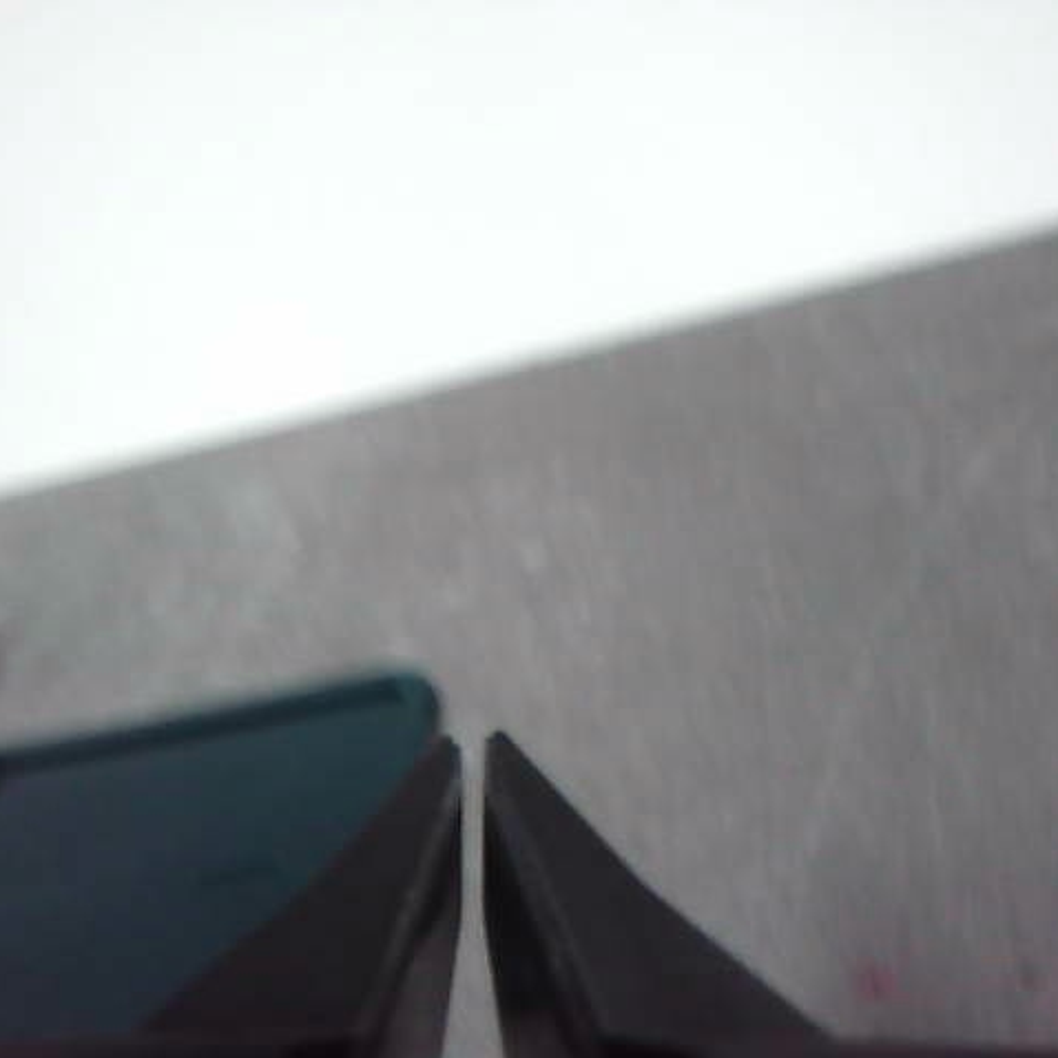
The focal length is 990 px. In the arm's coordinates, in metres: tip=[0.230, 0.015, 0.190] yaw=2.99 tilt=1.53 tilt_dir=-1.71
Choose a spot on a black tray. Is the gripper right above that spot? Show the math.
Black tray: pixel (142, 866)
Spot straight below the gripper: below the image
Offset right in the image ≈ -0.176 m
Offset up in the image ≈ 0.194 m
Image right, in the arm's axes = (cos(yaw), sin(yaw)) = (cos(2.99), sin(2.99)) = (-0.989, 0.151)
Image up, in the arm's axes = (-sin(yaw), cos(yaw)) = (-0.151, -0.989)
Move = offset right * image right + offset up * image up = -0.176 * (-0.989, 0.151) + 0.194 * (-0.151, -0.989) = (0.145, -0.218) m
Goal = tip + move = (0.230, 0.015) + (0.145, -0.218) = (0.375, -0.203) m
Length of the move = sqrt(0.145^2 + (-0.218)^2) = 0.262 m
Lined up (within 0.02 m)? 0.262 >= 0.02, so no
